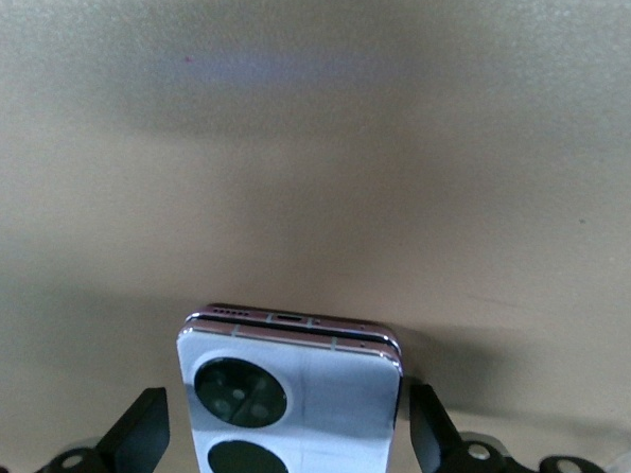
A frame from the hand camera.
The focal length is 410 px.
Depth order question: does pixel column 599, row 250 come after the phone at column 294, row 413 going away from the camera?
no
